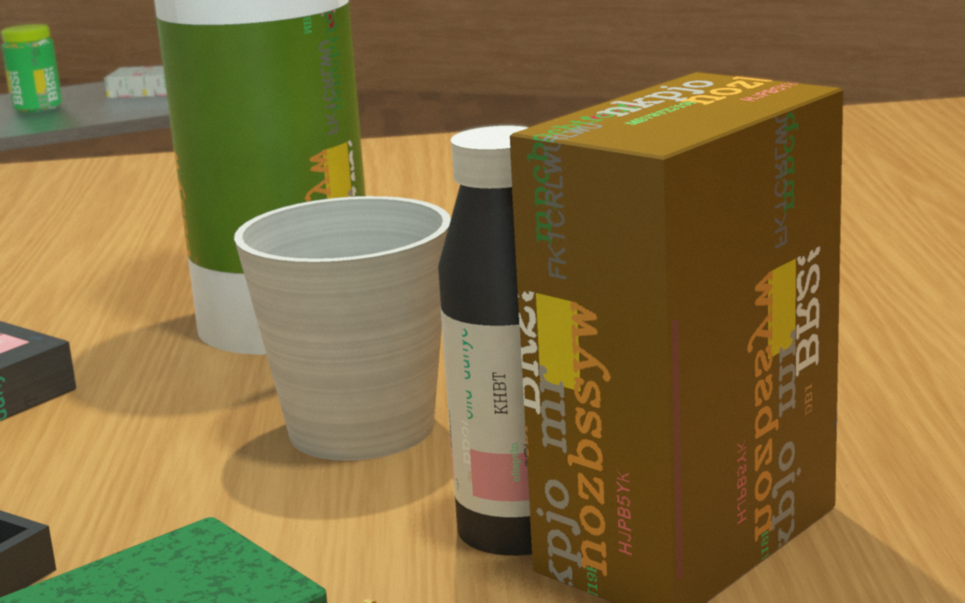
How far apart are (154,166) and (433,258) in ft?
1.740

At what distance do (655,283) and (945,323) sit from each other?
12.23 inches

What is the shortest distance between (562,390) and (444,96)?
3.729 meters

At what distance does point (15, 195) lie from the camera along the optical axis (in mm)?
1032

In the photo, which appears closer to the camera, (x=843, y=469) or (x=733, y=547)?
(x=733, y=547)

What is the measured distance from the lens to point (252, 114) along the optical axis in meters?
0.694

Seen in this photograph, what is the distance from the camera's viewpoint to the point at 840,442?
1.996 ft

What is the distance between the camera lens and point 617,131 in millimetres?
470

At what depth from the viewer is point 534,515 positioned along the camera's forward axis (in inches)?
20.44

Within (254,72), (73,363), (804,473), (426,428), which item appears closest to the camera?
(804,473)

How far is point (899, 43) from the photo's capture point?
3.694 meters

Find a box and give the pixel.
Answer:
(678, 331)

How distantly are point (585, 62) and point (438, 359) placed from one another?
3473 mm

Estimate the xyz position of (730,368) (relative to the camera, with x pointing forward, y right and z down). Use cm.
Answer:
(48.8, 7.7, 2.1)

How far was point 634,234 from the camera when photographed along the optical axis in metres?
0.455

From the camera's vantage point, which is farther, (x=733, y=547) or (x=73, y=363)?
(x=73, y=363)

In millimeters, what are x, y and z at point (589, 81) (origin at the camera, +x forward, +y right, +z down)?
(4046, 278, -568)

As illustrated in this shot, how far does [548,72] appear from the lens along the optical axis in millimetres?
4085
